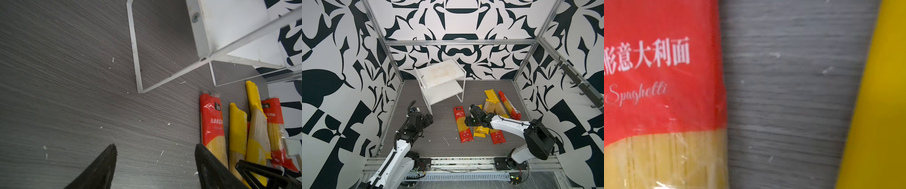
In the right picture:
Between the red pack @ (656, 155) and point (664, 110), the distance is 20 mm.
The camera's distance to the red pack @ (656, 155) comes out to 112 mm.
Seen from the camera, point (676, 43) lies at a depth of 121 mm.
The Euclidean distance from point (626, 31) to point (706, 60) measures 41 mm.
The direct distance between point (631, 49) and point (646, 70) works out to 13 mm.
